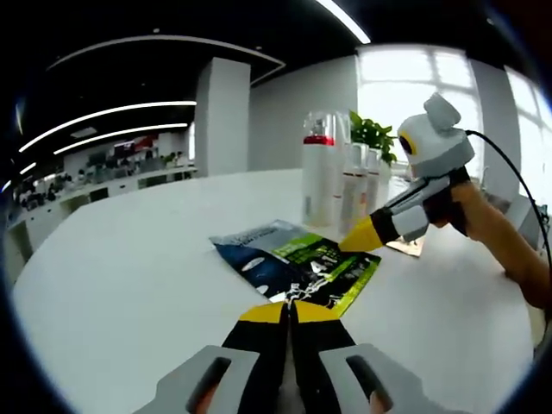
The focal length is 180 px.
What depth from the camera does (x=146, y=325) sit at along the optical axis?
8.5cm

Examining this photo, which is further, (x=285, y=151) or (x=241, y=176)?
(x=285, y=151)

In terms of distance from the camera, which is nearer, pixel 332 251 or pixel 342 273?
pixel 342 273

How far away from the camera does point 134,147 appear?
3.557 meters

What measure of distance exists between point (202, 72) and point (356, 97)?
8.305 ft

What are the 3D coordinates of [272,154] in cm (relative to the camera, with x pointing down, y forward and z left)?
(-117.9, 326.6, 24.1)

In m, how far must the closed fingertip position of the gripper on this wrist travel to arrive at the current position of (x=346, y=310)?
0.051

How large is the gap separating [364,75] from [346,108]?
608 millimetres

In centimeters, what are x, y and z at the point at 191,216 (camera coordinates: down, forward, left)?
(-0.4, 30.2, 16.9)

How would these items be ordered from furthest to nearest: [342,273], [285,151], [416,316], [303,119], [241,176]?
[285,151]
[303,119]
[241,176]
[342,273]
[416,316]

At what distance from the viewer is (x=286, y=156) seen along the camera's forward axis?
3.024 metres

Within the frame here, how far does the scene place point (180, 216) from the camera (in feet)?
0.977

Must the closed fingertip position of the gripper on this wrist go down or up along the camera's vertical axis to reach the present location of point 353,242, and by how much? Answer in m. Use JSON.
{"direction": "up", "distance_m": 0.026}

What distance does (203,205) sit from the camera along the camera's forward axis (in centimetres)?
37.0

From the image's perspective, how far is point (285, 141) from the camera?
2.963 m

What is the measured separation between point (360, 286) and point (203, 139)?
2834mm

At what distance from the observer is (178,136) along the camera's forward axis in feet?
14.434

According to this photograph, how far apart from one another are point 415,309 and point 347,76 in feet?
9.368

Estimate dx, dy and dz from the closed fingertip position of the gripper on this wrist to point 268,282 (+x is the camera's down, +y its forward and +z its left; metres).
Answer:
(0.003, 0.021, 0.011)

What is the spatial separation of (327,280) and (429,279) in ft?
0.369

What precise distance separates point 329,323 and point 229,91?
3.047 metres

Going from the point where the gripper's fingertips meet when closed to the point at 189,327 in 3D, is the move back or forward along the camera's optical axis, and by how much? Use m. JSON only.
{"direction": "back", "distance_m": 0.029}

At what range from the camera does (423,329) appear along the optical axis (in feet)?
0.279

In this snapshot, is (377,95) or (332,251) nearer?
(332,251)

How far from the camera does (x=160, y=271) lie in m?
0.148

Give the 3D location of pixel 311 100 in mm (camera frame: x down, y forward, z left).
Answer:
(-1843, 2419, -419)

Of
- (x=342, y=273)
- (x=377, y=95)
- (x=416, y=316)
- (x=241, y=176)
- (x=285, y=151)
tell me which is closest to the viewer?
(x=416, y=316)
